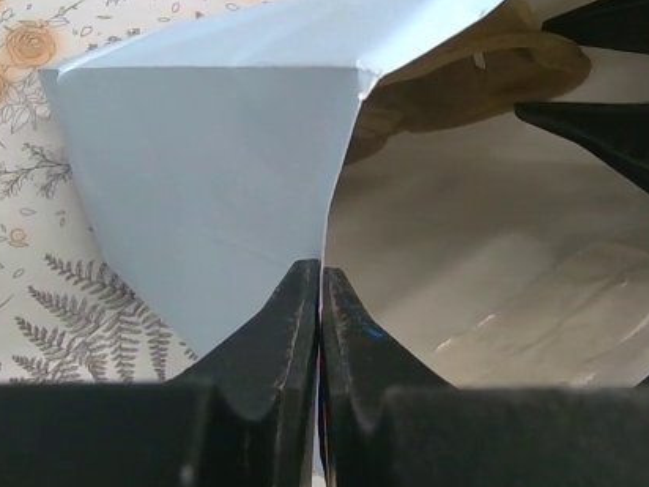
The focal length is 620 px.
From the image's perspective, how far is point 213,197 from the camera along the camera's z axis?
182 millimetres

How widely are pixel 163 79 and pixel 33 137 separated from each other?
21.3 cm

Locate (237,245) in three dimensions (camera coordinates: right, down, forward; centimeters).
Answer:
(-2.5, 0.0, 17.8)

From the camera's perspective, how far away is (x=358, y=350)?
91 millimetres

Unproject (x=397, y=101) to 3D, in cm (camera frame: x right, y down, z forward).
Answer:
(3.7, -7.1, 30.7)

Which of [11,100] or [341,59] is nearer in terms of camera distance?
[341,59]

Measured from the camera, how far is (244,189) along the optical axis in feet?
0.534

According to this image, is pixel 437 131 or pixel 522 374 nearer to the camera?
pixel 522 374

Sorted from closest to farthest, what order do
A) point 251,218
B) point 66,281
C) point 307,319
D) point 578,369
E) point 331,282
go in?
point 307,319
point 331,282
point 251,218
point 578,369
point 66,281

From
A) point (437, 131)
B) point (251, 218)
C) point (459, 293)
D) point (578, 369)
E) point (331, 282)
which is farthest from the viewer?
point (437, 131)

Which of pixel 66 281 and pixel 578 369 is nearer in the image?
pixel 578 369

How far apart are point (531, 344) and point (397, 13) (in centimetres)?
13.1

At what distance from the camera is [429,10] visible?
11.3 cm

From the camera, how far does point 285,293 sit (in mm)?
120

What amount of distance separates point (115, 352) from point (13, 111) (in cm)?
15.3

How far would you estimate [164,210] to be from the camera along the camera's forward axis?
21.9 centimetres

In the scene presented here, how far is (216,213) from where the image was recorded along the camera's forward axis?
0.183 metres

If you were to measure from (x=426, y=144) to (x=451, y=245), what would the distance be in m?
0.082

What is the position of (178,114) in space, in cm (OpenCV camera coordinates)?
(-4.4, -3.9, 18.3)

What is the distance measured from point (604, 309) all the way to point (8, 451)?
21.0cm

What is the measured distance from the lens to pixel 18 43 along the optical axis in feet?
1.184

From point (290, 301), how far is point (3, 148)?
0.998 ft

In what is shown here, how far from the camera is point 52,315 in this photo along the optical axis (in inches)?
13.83
